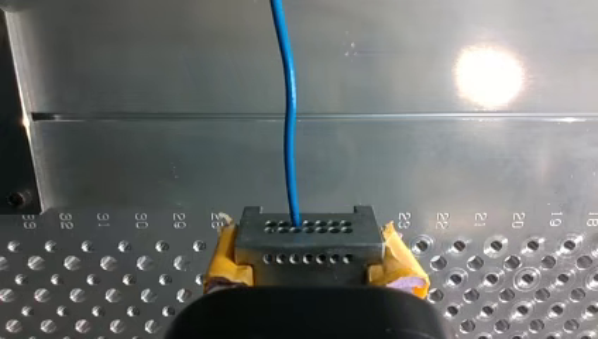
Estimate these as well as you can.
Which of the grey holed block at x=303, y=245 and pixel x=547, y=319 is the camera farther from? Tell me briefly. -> Pixel x=547, y=319, I'd say.
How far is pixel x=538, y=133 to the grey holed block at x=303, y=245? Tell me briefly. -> It comes to 15.5cm.
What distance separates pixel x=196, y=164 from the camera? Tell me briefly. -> Somewhere near 21.7cm.
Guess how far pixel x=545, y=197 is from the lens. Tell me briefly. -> Somewhere near 22.2cm.
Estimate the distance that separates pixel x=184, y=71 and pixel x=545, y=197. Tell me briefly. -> Close to 19.4cm.
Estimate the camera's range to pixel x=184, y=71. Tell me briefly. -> 20.4cm, roughly.
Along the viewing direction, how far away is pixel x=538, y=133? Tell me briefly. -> Somewhere near 21.3cm.
